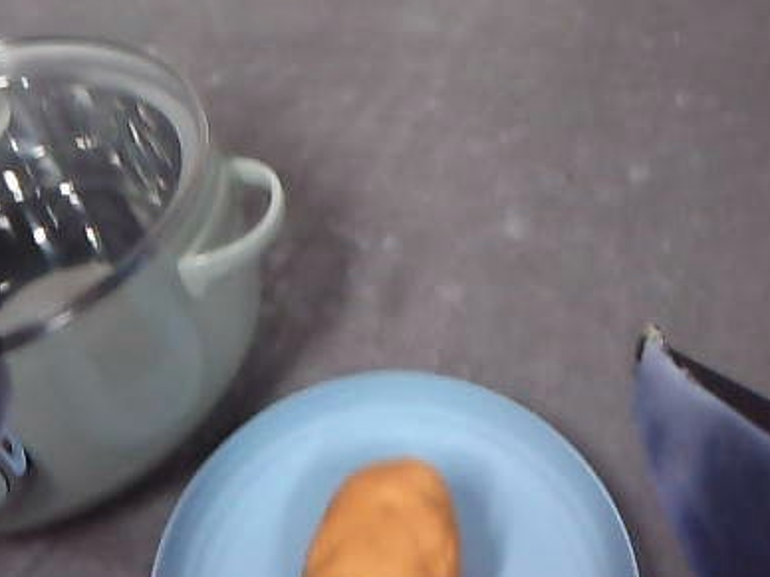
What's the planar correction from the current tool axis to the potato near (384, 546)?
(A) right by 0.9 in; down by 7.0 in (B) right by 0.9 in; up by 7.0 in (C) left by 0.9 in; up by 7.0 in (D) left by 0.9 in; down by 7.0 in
(A) right by 0.9 in; down by 7.0 in
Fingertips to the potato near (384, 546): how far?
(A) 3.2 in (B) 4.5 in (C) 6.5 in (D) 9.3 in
(D) 9.3 in
